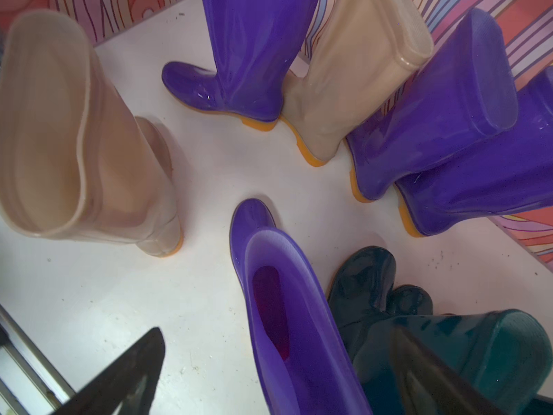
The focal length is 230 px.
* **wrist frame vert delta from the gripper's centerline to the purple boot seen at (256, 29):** 14.7cm up
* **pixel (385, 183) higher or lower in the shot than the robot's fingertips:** Higher
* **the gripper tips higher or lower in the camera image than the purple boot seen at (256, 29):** Lower
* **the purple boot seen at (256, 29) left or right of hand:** Left
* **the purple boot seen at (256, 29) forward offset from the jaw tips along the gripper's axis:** 31.2cm
